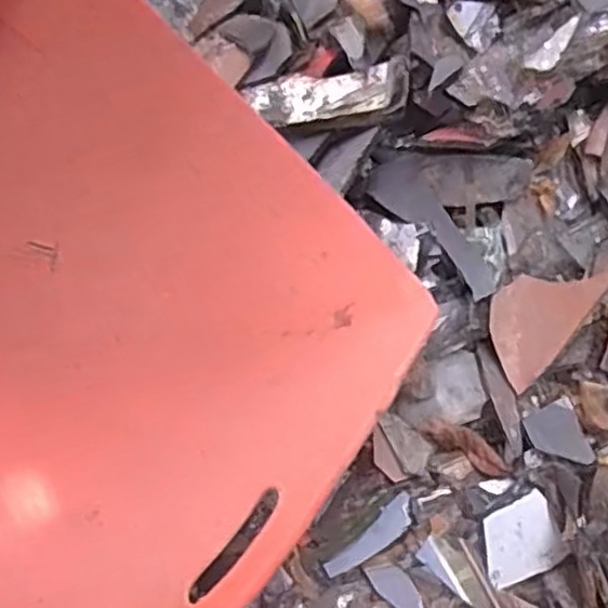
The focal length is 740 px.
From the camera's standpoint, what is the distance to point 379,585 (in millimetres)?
577

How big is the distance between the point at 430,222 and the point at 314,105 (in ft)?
0.449

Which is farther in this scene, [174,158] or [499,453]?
[499,453]

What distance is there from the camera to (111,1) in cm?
44.4

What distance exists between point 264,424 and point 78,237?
0.181m

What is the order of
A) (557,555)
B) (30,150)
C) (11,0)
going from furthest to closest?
(557,555) > (30,150) > (11,0)

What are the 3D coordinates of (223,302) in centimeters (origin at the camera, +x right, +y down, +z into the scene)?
(-5.6, -0.1, 52.1)

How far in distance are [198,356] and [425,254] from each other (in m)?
0.222

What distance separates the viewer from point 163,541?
0.503m

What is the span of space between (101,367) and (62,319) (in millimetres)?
44

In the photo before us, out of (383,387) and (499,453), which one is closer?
(383,387)

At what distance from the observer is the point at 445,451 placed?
0.616 m

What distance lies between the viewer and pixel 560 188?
0.610 meters

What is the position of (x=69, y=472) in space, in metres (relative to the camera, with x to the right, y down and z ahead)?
(-0.171, 0.123, 0.542)

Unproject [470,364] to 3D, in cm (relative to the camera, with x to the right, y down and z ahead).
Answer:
(14.1, 5.1, 62.8)

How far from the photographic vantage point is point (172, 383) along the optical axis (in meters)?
0.534

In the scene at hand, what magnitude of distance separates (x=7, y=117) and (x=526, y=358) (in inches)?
16.47

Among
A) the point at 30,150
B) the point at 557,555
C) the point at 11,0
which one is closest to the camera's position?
the point at 11,0

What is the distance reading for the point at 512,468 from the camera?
23.45 inches

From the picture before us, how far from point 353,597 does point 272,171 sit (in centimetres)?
33.5

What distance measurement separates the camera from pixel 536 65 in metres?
0.563

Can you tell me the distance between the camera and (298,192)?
0.486 metres

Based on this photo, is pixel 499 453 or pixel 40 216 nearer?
pixel 40 216
